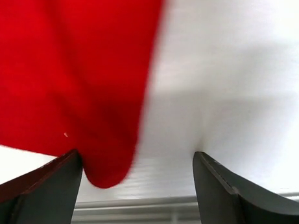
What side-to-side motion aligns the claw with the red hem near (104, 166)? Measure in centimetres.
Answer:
I'd say 2 centimetres to the left.
